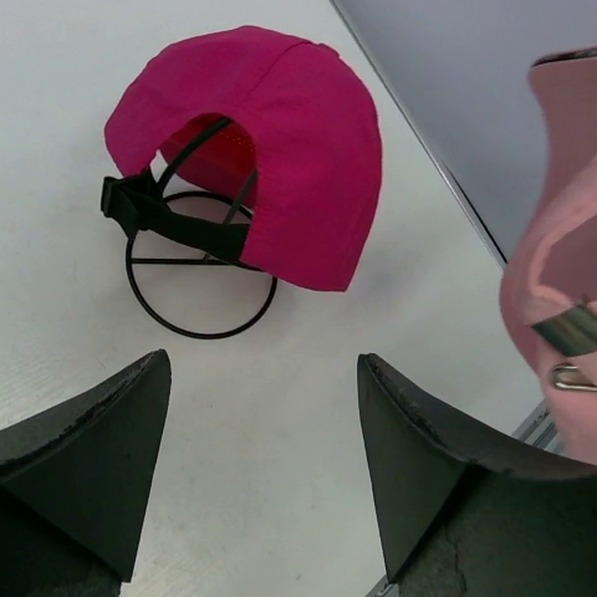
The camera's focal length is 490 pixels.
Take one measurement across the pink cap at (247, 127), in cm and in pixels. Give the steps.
True size ≈ 15.2 cm
Opposite edges: (153, 59), (372, 217)
Size in pixels = √((372 − 153)² + (217 − 59)²) = 270 px
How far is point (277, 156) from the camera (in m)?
0.232
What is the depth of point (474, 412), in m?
0.541
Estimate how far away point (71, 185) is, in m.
0.428
